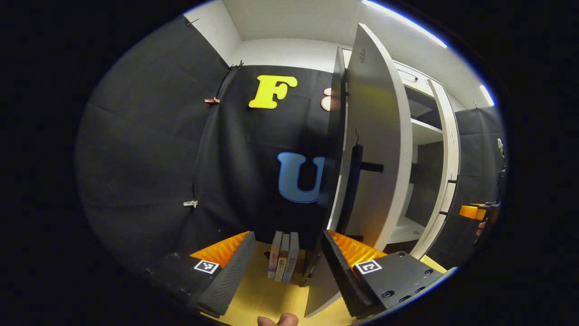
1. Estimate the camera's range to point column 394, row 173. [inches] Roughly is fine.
5
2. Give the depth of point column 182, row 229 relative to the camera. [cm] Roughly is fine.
59
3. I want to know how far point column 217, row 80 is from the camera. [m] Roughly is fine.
0.76
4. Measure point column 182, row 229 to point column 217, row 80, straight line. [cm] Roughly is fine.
112
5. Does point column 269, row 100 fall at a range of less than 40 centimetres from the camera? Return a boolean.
False
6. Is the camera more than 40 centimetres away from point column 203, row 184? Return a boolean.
True
